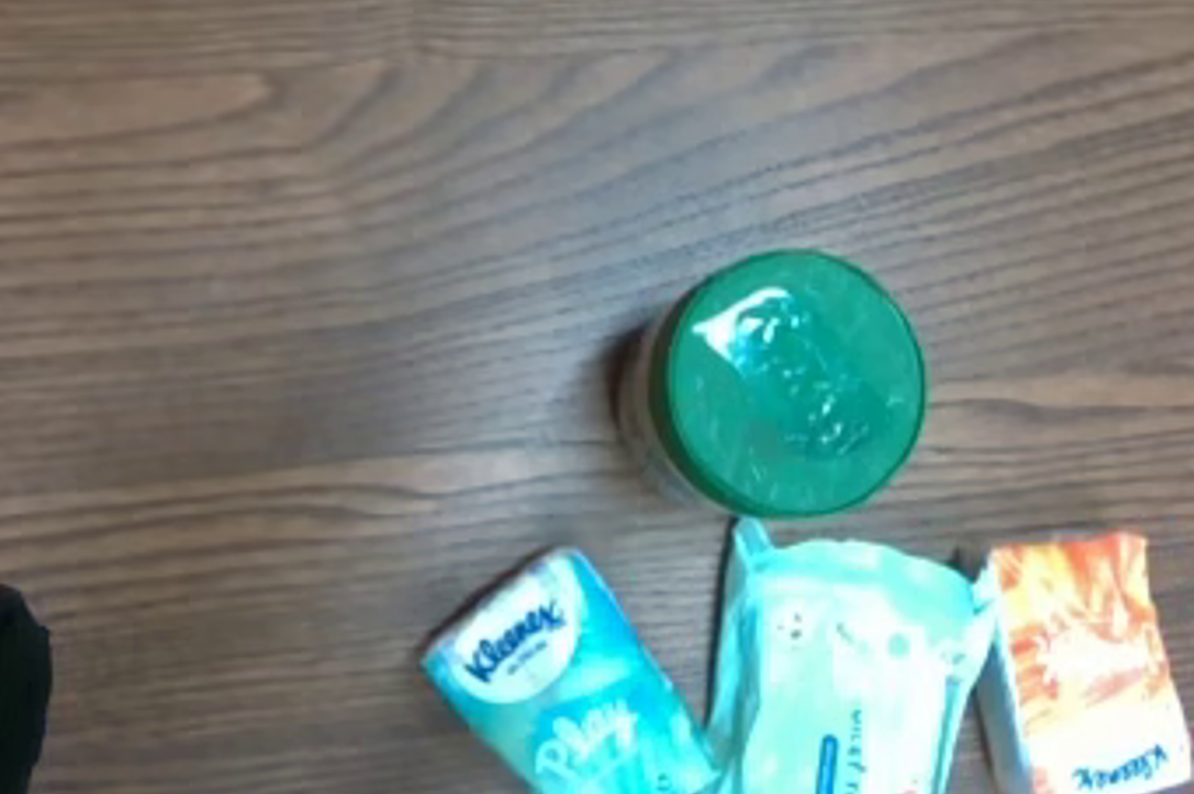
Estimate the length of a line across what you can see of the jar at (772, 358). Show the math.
Real span ≈ 6.2 cm
Endpoints: (772, 253), (772, 515)
Span in pixels = 515 - 253 = 262 px
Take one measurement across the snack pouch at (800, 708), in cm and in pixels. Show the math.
Real span ≈ 6.7 cm
Endpoints: (717, 698), (956, 729)
Span in pixels = √((956 - 717)² + (729 - 698)²) = 241 px
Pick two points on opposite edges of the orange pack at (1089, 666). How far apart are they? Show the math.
Real span ≈ 5.5 cm
Endpoints: (978, 693), (1162, 650)
Span in pixels = √((1162 - 978)² + (693 - 650)²) = 189 px
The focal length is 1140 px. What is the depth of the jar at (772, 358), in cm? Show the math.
Depth = focal length × real span / span in pixels = 1140 × 6.2 / 262 = 27.0 cm
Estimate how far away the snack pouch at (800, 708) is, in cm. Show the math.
Depth = focal length × real span / span in pixels = 1140 × 6.7 / 241 = 31.7 cm
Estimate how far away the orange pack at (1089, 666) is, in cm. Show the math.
Depth = focal length × real span / span in pixels = 1140 × 5.5 / 189 = 33.2 cm
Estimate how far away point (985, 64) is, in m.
0.392
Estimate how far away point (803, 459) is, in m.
0.269
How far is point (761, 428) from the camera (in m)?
0.268
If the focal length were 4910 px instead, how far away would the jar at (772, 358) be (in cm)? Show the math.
Depth = focal length × real span / span in pixels = 4910 × 6.2 / 262 = 116.2 cm
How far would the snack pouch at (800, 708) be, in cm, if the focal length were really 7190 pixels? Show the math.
Depth = focal length × real span / span in pixels = 7190 × 6.7 / 241 = 199.9 cm
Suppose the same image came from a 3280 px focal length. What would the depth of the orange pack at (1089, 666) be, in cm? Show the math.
Depth = focal length × real span / span in pixels = 3280 × 5.5 / 189 = 95.4 cm
